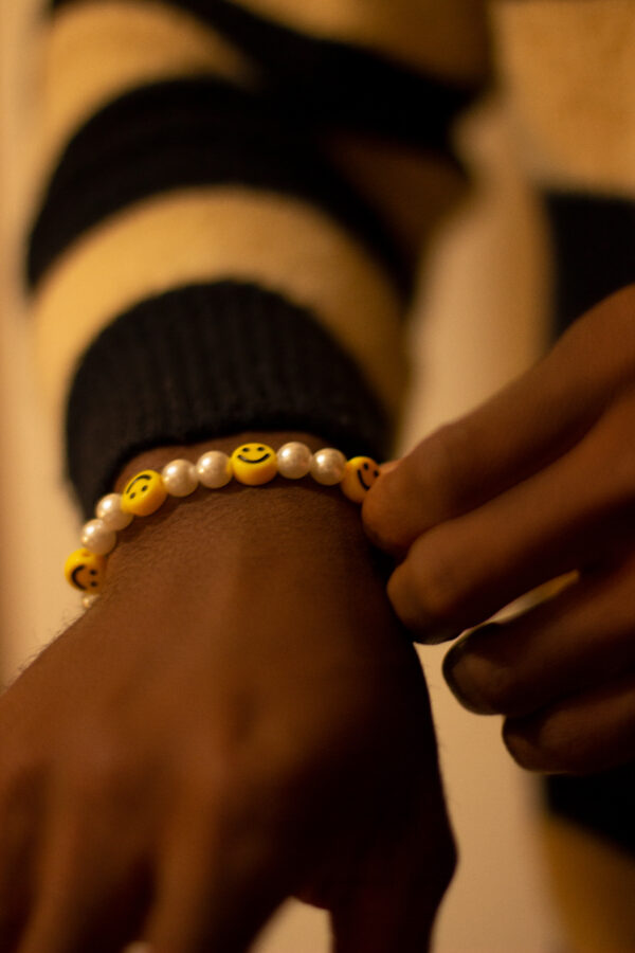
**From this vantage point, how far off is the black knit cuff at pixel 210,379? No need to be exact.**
It's roughly 29 centimeters from the lens.

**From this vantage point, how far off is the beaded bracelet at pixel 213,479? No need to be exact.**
It's roughly 26 centimeters from the lens.

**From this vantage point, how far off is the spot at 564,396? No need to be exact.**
It's roughly 24 centimeters from the lens.

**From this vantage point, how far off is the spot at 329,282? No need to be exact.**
It's roughly 34 centimeters from the lens.

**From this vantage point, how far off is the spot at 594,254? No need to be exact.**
It's roughly 36 centimeters from the lens.

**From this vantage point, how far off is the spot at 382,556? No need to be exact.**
It's roughly 26 centimeters from the lens.

